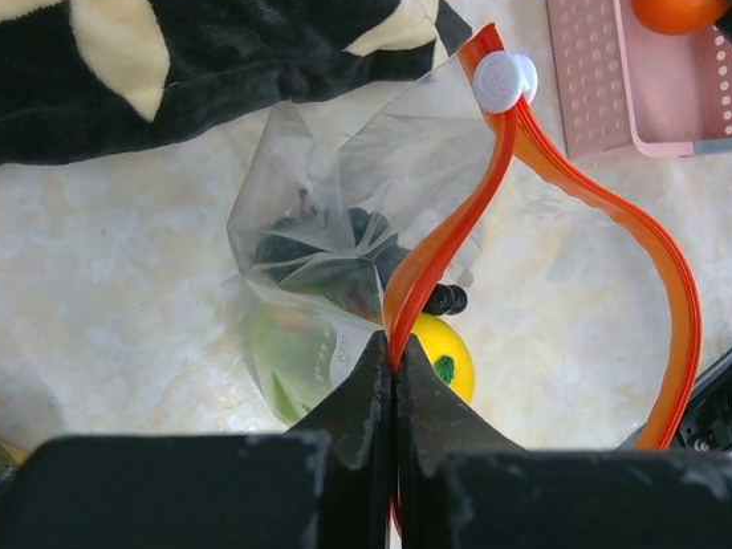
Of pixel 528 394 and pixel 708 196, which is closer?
pixel 528 394

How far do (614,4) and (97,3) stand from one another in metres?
0.35

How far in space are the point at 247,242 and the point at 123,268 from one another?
0.08 meters

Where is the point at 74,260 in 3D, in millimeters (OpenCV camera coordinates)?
(-182, -9, 333)

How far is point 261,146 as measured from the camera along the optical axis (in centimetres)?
36.7

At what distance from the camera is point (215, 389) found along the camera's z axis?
0.36 m

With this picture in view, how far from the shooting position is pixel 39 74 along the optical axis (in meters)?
0.24

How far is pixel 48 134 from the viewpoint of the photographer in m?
0.27

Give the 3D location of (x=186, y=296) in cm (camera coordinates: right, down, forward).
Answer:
(-12.0, 1.5, 35.4)

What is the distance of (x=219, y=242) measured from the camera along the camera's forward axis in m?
0.36

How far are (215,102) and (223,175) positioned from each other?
71 millimetres

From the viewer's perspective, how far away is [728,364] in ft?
1.69

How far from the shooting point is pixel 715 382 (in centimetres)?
50.7

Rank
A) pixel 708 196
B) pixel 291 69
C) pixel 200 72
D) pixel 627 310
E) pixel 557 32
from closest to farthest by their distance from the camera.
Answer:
1. pixel 200 72
2. pixel 291 69
3. pixel 557 32
4. pixel 627 310
5. pixel 708 196

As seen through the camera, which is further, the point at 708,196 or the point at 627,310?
the point at 708,196

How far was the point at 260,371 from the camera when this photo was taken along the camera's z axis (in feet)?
1.17

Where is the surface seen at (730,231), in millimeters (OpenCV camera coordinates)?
(391, -46, 531)

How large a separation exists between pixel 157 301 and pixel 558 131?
35.9cm

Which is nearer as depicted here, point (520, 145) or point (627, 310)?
point (520, 145)

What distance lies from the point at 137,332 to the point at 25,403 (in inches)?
2.93

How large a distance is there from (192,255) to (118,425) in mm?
119

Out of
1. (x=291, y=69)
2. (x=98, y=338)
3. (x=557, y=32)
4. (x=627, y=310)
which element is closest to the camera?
(x=291, y=69)

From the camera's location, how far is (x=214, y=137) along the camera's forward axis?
361 mm
